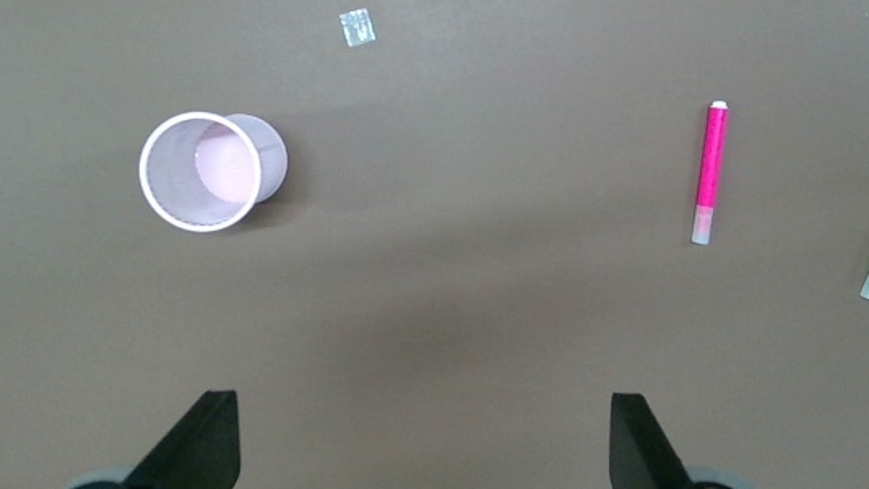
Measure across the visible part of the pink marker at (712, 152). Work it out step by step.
True span ≈ 13.4 cm
Endpoints: (700, 244), (719, 101)
Span in the image = √((719 − 700)² + (244 − 101)²) = 144 px
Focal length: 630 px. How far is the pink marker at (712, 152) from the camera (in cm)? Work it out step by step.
Distance from the camera = focal length × true span ÷ span in the image = 630 × 13.4 ÷ 144 = 58.6 cm
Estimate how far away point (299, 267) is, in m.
0.575
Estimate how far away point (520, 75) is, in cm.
56.4
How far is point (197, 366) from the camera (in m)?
0.582
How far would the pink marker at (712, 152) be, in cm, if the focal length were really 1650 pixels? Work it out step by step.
Distance from the camera = focal length × true span ÷ span in the image = 1650 × 13.4 ÷ 144 = 153.5 cm
